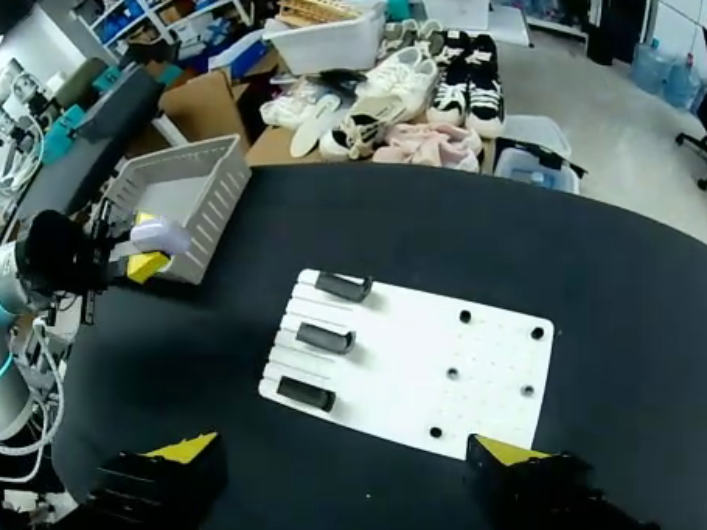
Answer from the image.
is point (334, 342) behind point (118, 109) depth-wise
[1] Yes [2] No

[2]

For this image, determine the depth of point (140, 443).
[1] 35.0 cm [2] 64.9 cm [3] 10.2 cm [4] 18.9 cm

[1]

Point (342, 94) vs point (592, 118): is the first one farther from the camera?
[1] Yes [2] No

[2]

